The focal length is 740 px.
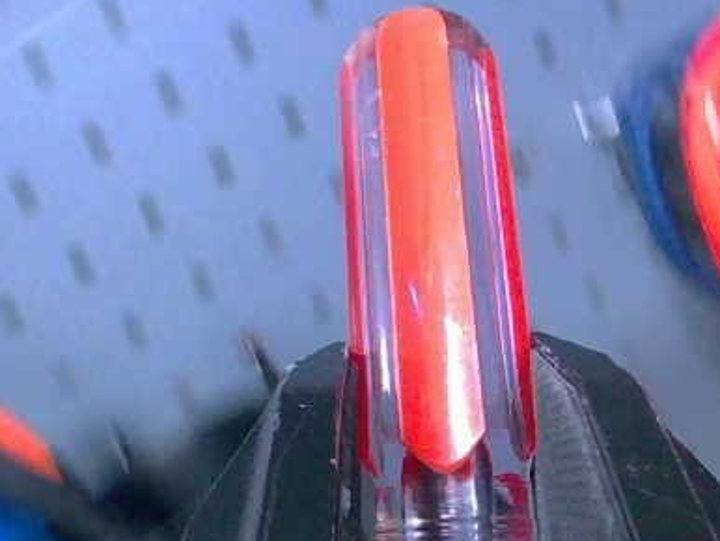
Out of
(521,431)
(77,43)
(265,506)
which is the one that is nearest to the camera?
(265,506)

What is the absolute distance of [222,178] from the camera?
23.2cm

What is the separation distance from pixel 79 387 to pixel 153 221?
0.059 meters

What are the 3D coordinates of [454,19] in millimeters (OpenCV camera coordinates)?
(14, -37, 110)

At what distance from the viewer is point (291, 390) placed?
0.273 ft

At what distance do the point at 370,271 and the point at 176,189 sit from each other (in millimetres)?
146

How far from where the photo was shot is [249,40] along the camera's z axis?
227mm

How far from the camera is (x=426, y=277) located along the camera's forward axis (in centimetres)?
9.5

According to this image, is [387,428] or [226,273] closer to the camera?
[387,428]

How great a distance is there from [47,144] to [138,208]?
0.032 metres

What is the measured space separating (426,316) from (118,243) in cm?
16.2

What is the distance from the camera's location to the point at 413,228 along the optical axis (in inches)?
3.83

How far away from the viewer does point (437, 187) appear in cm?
9.9

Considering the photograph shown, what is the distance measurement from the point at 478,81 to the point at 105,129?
0.503ft

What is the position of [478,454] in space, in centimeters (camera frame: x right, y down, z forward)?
(1.4, 2.3, 8.9)

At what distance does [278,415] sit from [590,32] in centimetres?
19.9

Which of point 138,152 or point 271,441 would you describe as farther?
point 138,152

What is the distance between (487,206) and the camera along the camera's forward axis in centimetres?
10.0

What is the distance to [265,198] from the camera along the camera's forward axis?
0.234 m

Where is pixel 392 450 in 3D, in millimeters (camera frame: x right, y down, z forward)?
(4, 22, 91)

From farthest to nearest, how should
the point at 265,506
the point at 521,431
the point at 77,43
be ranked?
1. the point at 77,43
2. the point at 521,431
3. the point at 265,506

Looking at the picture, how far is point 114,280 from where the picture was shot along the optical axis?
23.3 cm

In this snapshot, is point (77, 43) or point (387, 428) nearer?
point (387, 428)
